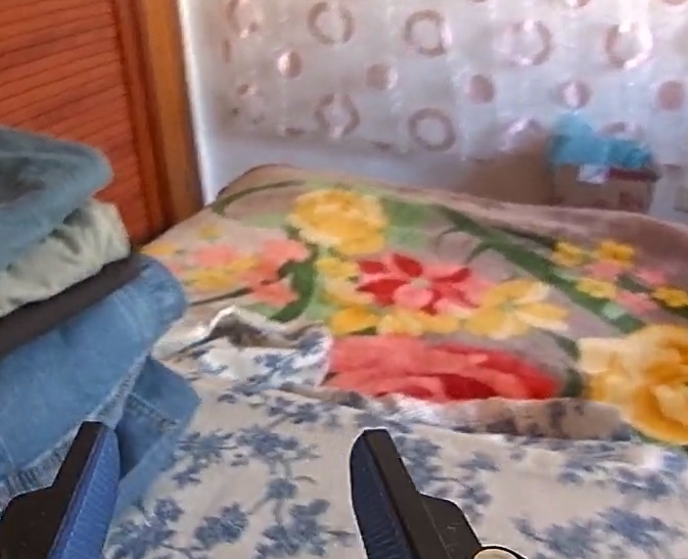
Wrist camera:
[INFO] which farther the spot at pixel (76, 355) vs the spot at pixel (680, 203): The spot at pixel (680, 203).
[INFO] more distant of the spot at pixel (218, 249) / the spot at pixel (673, 322): The spot at pixel (218, 249).
[INFO] depth to the spot at pixel (496, 221): 124.6 cm.
